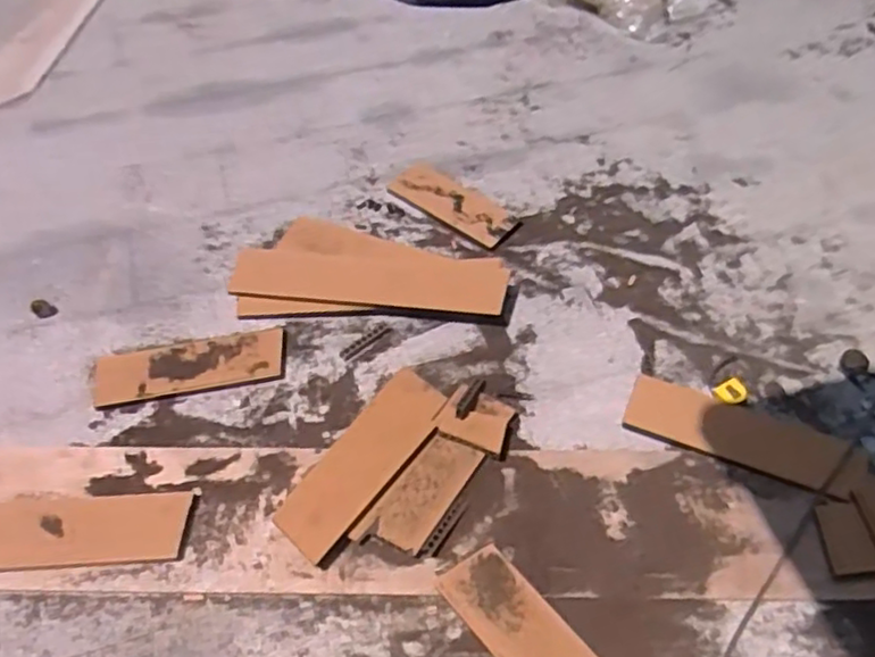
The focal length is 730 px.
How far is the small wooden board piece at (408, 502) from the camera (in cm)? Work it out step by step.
Edges: (349, 538), (484, 453)
Physical span ≈ 34.4 cm
Apparent span = √((484 − 349)² + (538 − 453)²) = 160 px
Distance from the camera = focal length × physical span / apparent span = 730 × 34.4 / 160 = 156.9 cm
